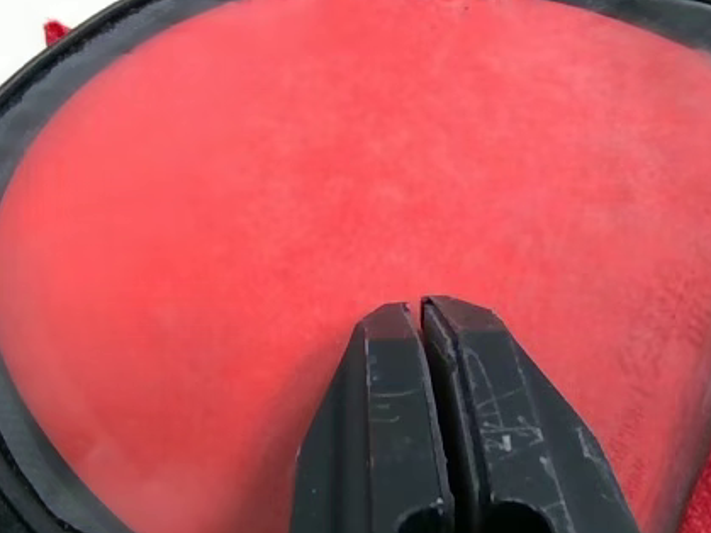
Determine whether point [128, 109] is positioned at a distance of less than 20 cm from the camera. yes
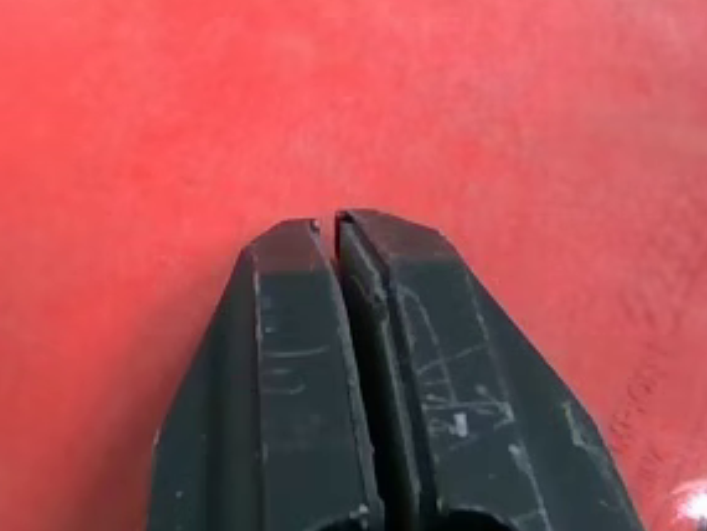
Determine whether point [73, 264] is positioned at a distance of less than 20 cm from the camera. yes
